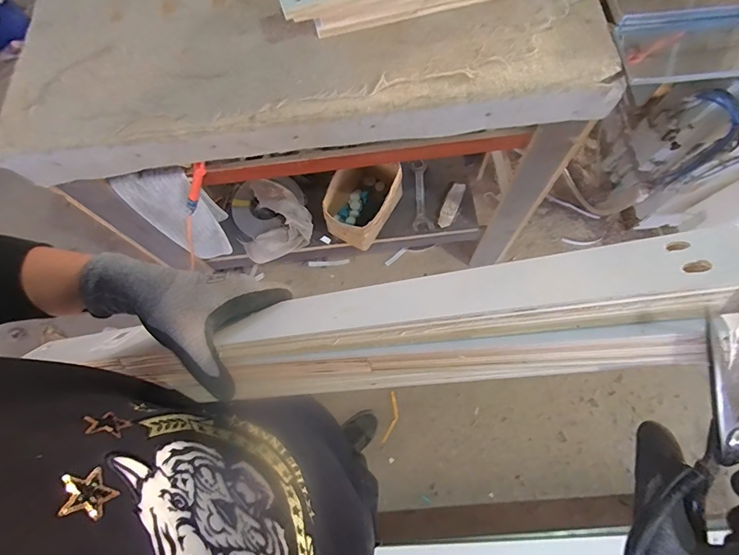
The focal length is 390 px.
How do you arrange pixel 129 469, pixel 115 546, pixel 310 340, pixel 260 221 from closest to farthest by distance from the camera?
pixel 115 546 < pixel 129 469 < pixel 310 340 < pixel 260 221

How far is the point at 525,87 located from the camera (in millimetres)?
721

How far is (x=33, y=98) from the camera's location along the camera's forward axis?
2.577 ft

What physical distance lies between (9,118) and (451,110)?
2.758ft

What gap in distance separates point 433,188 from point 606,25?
0.717 meters

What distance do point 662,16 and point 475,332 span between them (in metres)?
0.891

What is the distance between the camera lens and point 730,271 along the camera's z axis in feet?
0.614

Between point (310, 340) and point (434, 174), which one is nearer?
point (310, 340)

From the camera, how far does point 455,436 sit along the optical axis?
140.9cm

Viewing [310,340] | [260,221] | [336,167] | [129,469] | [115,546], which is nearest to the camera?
[115,546]

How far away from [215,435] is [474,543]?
3.540ft

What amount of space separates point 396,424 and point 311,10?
1276mm

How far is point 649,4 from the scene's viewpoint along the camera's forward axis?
787mm

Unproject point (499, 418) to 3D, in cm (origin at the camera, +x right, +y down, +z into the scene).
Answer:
(47.6, 51.7, 141.1)

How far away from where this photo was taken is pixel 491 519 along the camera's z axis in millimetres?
1342

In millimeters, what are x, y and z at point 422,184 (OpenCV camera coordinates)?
(187, -332, 1375)

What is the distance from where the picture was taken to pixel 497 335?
0.769ft

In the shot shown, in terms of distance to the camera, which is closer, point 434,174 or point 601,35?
point 601,35

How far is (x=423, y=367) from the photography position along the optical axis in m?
0.257

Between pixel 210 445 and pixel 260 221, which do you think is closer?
pixel 210 445

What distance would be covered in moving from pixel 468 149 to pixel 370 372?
0.763 metres

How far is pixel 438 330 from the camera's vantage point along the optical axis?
9.73 inches

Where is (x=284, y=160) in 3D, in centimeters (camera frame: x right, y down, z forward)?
(-19.2, -26.6, 87.6)
